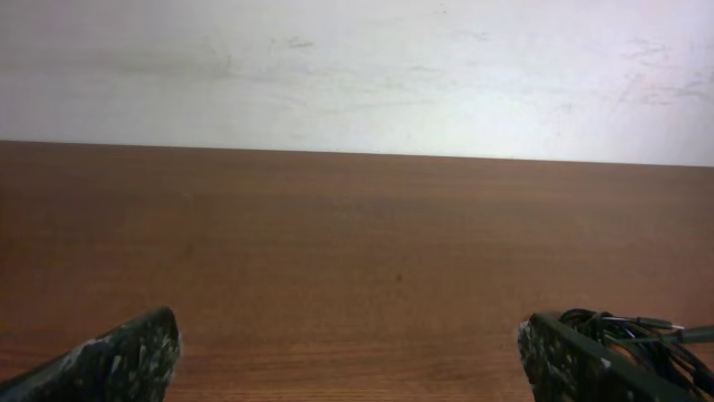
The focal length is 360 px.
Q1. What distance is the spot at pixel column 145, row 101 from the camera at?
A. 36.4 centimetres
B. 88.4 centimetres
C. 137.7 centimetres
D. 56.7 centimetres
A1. D.

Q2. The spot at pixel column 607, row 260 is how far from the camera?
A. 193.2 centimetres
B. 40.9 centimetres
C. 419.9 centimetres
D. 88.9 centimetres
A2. B.

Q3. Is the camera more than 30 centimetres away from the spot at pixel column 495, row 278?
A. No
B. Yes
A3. B.

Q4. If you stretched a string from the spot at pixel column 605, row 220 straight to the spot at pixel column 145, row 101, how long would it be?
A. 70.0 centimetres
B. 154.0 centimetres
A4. A.

